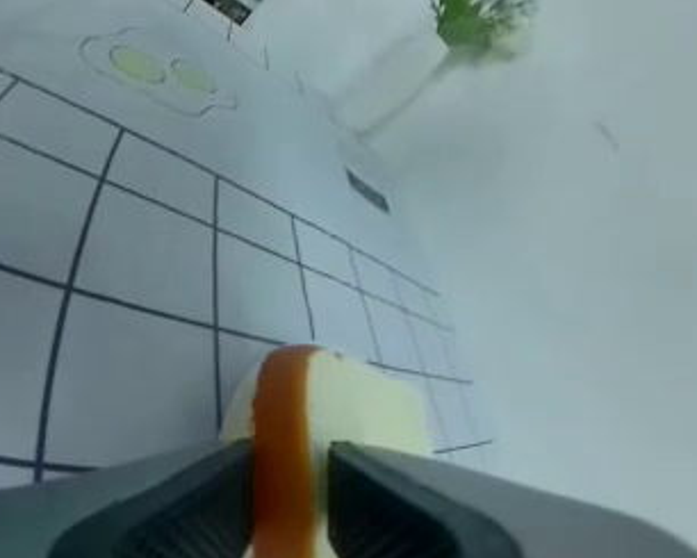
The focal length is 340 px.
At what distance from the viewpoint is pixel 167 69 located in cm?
24.4

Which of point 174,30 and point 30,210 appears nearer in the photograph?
point 30,210

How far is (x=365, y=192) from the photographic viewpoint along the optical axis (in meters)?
0.438

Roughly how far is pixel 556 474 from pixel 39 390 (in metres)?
0.410

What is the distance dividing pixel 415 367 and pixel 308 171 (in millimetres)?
217

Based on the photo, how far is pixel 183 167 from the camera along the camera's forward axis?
20.1cm

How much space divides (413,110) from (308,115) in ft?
0.745

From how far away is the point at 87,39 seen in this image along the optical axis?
184mm

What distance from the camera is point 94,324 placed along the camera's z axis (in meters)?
0.117

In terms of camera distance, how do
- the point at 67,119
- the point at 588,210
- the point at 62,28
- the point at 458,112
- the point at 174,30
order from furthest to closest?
the point at 458,112 > the point at 588,210 > the point at 174,30 > the point at 62,28 > the point at 67,119

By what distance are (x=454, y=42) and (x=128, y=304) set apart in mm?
589

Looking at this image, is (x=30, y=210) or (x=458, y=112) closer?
(x=30, y=210)

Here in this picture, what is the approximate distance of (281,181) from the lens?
28.8 centimetres

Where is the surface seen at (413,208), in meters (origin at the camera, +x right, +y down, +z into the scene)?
(0.100, -0.107, 0.520)

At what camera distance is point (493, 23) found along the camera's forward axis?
44.2 centimetres

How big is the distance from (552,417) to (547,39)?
511 mm

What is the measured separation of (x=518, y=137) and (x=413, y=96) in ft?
0.692

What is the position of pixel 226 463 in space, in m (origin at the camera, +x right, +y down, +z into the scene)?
(-0.034, 0.055, 0.090)

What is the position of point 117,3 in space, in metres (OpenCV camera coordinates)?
(-0.220, -0.278, 0.236)

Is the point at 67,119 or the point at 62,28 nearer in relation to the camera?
the point at 67,119

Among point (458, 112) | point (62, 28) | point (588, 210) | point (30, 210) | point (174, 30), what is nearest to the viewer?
point (30, 210)

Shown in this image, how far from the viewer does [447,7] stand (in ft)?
1.457

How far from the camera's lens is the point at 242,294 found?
188 millimetres
